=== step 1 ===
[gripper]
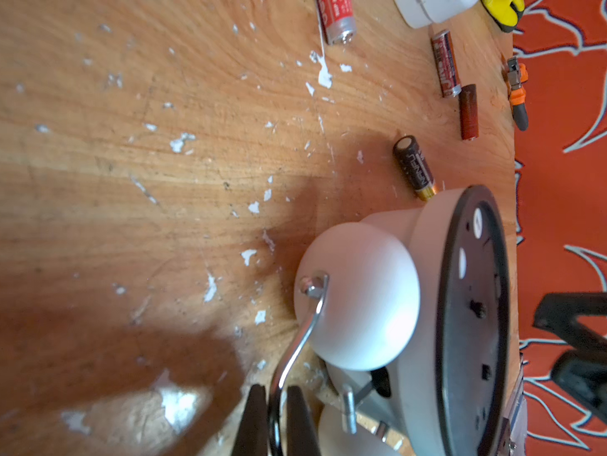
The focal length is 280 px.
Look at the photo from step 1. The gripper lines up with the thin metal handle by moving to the right.
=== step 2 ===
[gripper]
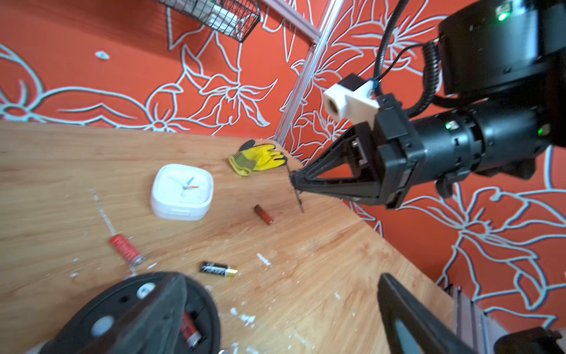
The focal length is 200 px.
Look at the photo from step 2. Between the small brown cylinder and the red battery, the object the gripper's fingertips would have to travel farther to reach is the small brown cylinder.
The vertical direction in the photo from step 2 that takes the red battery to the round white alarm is up.
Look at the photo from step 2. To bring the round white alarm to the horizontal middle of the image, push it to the right.
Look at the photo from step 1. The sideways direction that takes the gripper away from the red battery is left.
